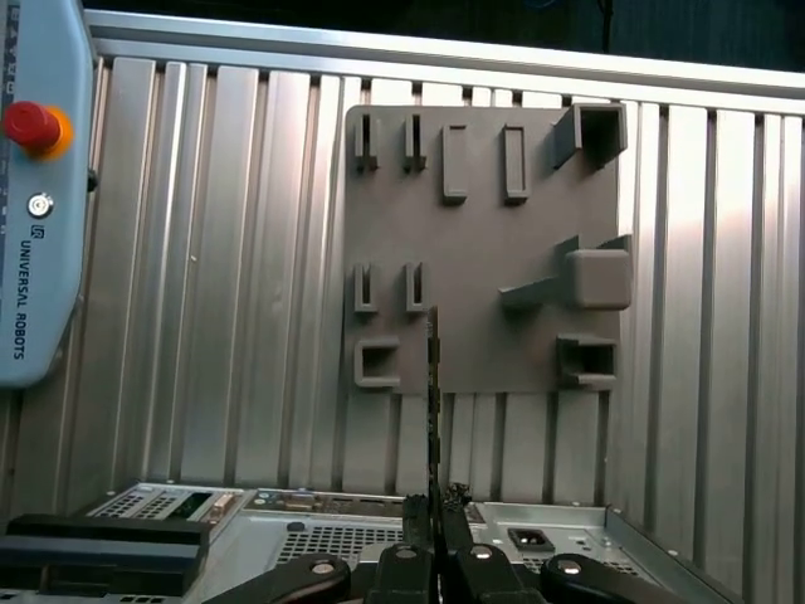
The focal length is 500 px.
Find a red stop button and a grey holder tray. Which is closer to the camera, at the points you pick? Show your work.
Red stop button: at (32, 125), depth: about 31.1 cm
Grey holder tray: at (482, 210), depth: about 37.4 cm
Compare the depths: 31.1 < 37.4
Closer to the camera: red stop button
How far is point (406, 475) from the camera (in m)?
0.367
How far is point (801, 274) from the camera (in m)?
0.389
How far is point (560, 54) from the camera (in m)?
0.390
